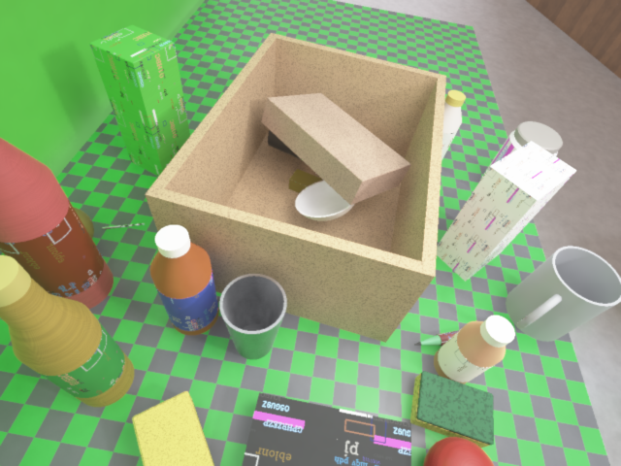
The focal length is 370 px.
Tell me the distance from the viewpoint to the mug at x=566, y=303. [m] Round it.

0.45

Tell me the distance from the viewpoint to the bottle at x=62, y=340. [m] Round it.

0.29

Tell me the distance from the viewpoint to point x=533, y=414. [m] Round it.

0.45

